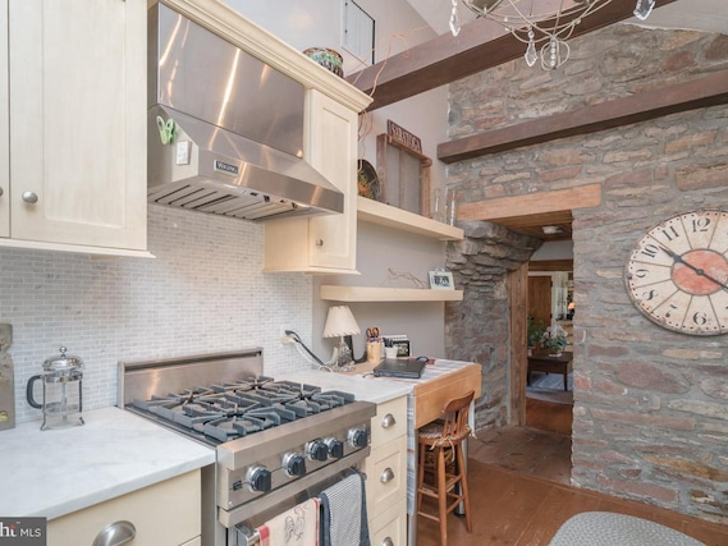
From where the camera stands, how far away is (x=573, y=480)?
2829mm

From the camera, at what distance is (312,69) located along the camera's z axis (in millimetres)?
1732

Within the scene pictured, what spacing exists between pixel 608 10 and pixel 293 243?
1.57 m

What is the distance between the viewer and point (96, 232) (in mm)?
1100

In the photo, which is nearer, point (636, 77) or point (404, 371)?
point (404, 371)

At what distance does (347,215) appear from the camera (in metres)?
1.96

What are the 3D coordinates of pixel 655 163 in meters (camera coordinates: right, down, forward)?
(1.96, -0.74, 2.63)

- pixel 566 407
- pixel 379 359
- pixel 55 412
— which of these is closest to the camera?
pixel 55 412

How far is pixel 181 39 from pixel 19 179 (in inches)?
27.7

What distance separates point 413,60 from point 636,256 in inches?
76.8

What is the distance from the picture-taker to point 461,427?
221 centimetres

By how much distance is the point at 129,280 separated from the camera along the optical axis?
1495 mm

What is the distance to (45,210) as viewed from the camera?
1015 mm

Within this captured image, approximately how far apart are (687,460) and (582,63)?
2.82 m

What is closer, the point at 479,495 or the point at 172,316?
the point at 172,316

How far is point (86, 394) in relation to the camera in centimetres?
139

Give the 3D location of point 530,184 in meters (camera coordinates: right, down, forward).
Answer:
(1.34, -0.71, 3.15)

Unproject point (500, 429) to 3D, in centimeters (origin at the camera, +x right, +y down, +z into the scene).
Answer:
(144, 163, 410)

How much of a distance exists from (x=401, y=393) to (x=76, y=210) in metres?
1.38

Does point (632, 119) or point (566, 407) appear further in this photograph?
point (566, 407)

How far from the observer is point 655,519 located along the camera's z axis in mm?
2422

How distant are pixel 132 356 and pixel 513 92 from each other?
3.27 m

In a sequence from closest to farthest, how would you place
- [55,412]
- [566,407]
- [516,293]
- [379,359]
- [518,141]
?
[55,412], [379,359], [518,141], [516,293], [566,407]
